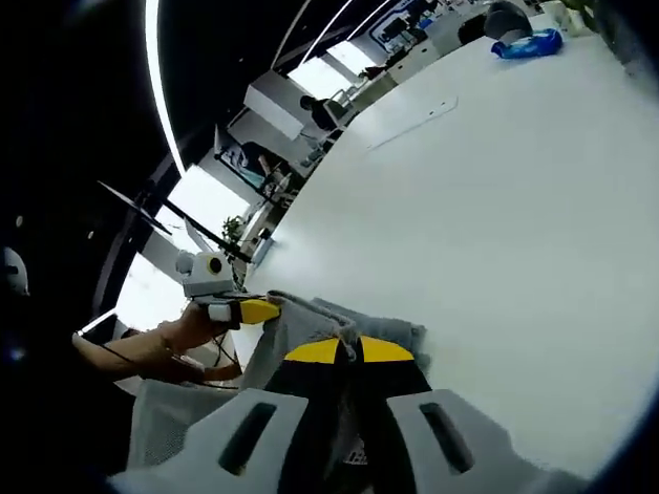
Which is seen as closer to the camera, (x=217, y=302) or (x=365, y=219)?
(x=217, y=302)

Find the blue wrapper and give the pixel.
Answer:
(525,43)

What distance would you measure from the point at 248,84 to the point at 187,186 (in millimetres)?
2542

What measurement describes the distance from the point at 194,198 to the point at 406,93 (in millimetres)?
4731

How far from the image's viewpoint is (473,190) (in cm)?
17.5

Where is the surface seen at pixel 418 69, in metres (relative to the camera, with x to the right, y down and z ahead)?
(0.969, -2.003, 1.753)

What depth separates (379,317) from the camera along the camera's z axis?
0.625ft

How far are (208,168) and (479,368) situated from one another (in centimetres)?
530.5

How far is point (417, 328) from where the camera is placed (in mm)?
151

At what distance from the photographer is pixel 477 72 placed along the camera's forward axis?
0.907 feet

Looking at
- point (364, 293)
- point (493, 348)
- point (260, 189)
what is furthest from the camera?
point (260, 189)

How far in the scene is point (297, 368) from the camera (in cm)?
7.7

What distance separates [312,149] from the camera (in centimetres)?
338.1

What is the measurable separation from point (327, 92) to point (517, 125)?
587.2cm

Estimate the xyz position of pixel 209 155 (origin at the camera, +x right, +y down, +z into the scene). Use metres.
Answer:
(-2.774, -2.038, 4.214)

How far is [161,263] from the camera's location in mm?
3616

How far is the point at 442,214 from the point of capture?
0.645ft

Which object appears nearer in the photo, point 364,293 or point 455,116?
point 364,293
